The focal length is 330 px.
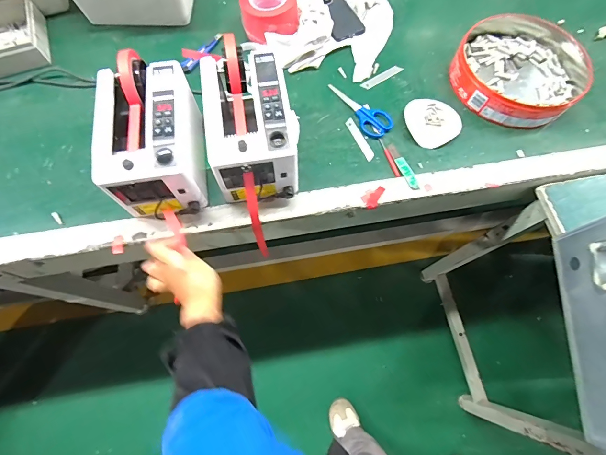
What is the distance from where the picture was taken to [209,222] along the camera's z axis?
589 millimetres

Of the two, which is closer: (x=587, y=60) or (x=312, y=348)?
(x=587, y=60)

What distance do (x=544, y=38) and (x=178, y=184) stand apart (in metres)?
0.82

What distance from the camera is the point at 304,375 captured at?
3.821 ft

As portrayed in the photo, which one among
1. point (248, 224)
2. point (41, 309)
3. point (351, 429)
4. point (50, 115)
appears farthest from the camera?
point (41, 309)

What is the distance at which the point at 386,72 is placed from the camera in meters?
0.70

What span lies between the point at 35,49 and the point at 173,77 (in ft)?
1.30

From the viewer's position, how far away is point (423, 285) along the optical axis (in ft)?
4.18

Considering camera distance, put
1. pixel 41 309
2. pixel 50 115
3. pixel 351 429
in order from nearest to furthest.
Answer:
pixel 50 115
pixel 351 429
pixel 41 309

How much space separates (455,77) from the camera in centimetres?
67.1

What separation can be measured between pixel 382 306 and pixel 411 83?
82.6 centimetres

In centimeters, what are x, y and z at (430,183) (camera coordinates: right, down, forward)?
(23.5, -8.4, 61.9)

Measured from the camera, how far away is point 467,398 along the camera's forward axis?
115.0 cm

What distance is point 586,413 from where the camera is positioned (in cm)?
51.2

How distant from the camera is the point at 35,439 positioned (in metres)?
1.10

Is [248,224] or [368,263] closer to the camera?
[248,224]

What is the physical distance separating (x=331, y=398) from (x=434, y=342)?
0.41 meters

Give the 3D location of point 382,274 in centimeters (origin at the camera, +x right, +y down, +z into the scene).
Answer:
(30.4, 17.7, 129.8)

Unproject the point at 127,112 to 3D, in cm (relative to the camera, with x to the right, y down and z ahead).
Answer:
(-28.7, -18.8, 52.0)

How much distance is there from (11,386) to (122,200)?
3.611 feet

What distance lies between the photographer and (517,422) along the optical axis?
0.89 meters

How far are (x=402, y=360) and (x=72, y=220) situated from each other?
1090 millimetres

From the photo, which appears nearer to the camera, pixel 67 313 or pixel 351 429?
pixel 351 429
